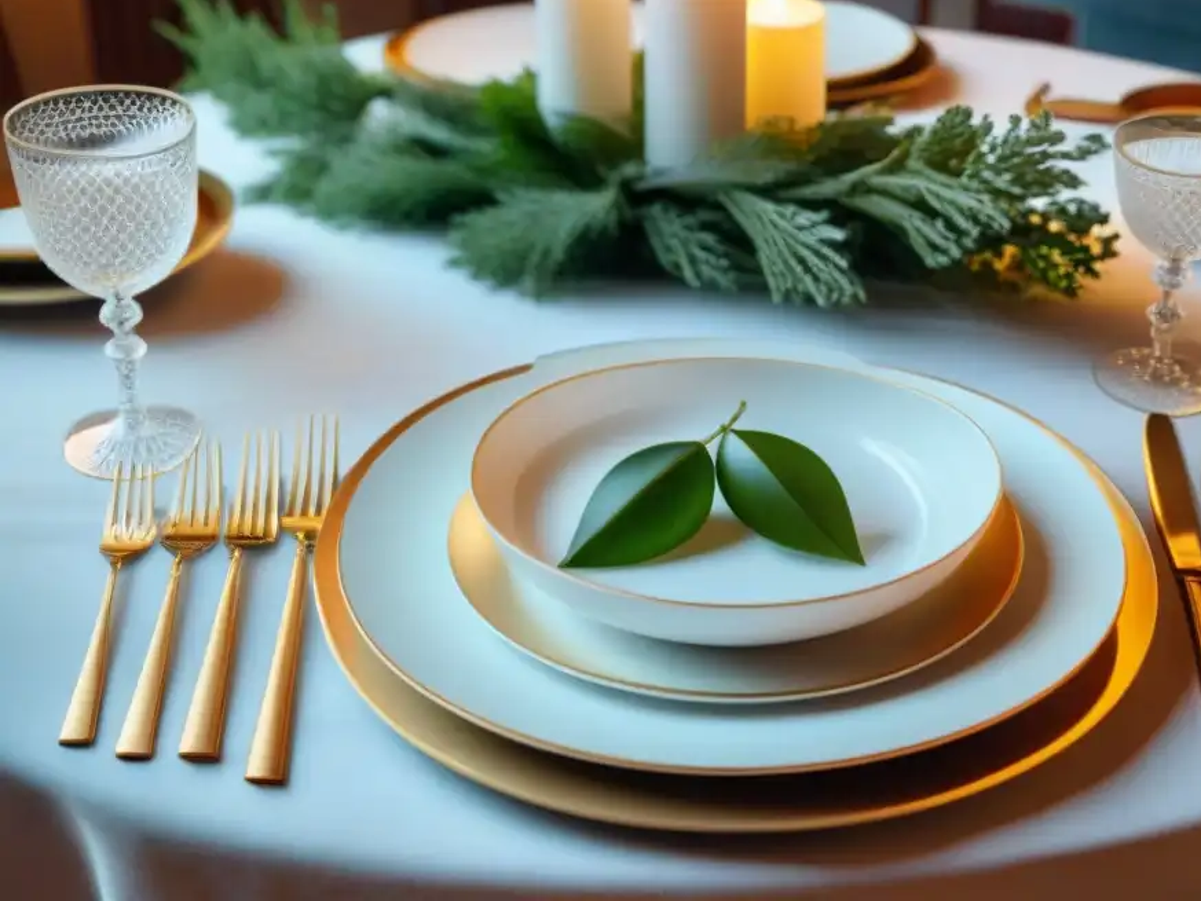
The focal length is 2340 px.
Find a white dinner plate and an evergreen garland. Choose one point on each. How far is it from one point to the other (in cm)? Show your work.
White dinner plate: pixel (717, 735), depth: about 85.0 cm
Evergreen garland: pixel (639, 207), depth: about 126.8 cm
Offset across the image: about 22.5 cm
Depth offset = 126.8 - 85.0 = 41.8 cm
Distance = sqrt(offset across the image^2 + depth offset^2) = sqrt(22.5^2 + 41.8^2) = 47.5 cm
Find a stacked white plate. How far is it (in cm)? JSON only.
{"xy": [731, 594], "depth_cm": 92.5}
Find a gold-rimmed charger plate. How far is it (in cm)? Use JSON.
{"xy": [736, 795], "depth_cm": 83.9}
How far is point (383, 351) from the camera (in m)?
1.180
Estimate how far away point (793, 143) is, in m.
1.251
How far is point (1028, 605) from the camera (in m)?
0.918
